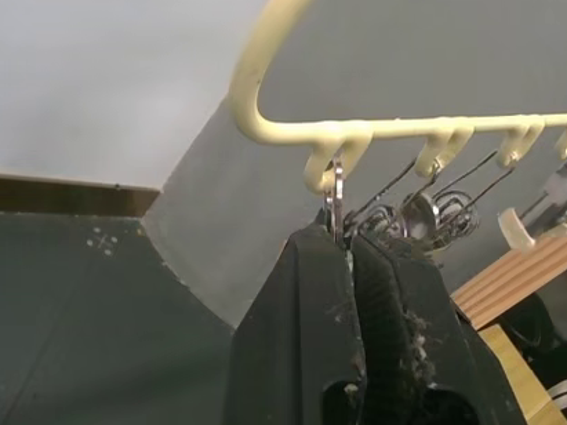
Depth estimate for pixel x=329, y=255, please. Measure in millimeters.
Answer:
It's roughly 78 mm from the lens.
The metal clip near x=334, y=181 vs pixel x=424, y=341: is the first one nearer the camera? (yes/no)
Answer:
No
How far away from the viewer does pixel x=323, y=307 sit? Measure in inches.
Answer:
The camera is 3 in from pixel x=323, y=307.
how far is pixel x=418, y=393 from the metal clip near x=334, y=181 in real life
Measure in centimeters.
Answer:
I'd say 5 cm.
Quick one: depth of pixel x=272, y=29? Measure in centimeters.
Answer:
That's 8 cm.
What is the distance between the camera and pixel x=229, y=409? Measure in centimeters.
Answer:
Looks like 6 cm.
